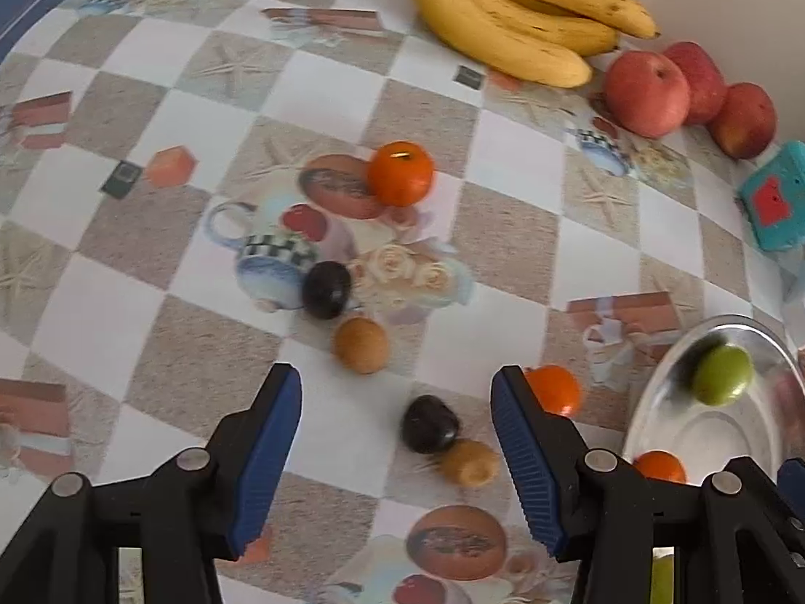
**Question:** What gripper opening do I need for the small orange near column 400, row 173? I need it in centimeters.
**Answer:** It's about 3.6 centimeters across.

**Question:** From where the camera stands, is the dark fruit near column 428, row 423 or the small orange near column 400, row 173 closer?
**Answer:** Pretty sure it's the dark fruit.

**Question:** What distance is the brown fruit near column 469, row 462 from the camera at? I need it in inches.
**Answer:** About 7.1 inches.

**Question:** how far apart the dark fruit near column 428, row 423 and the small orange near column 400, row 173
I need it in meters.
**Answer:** About 0.122 meters apart.

